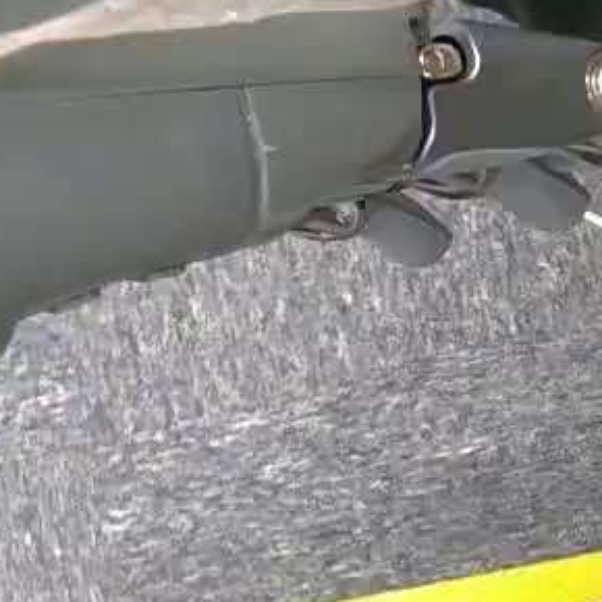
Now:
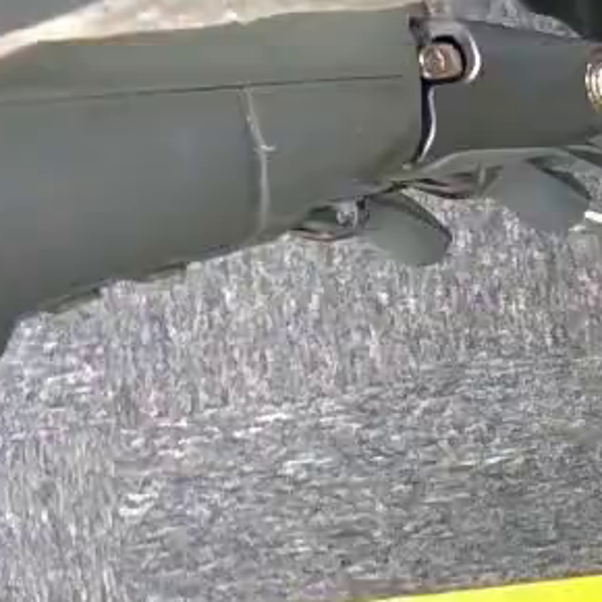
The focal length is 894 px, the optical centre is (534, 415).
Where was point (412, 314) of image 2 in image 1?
[377, 312]
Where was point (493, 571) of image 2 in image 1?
[474, 560]
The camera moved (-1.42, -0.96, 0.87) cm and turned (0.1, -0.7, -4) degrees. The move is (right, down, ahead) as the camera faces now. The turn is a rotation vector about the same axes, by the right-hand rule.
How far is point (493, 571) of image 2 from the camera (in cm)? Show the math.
Same point in image 1: (474, 560)
Lens distortion: small
With the camera's turn undone = (474, 560) rotated by (-0.1, 0.7, 4) degrees = (475, 557)
Disparity in x = 475 - 493 = -18 px
Pixels from centre = 475 - 534 = -59 px
Depth = (focal length * move right - pixels from centre * move ahead) / disparity = (894 * (-1.42) - (-59) * 0.87) / (-18) = (-1269.48 - (-51.33)) / (-18) = -1218.15 / (-18) = 67.7 cm
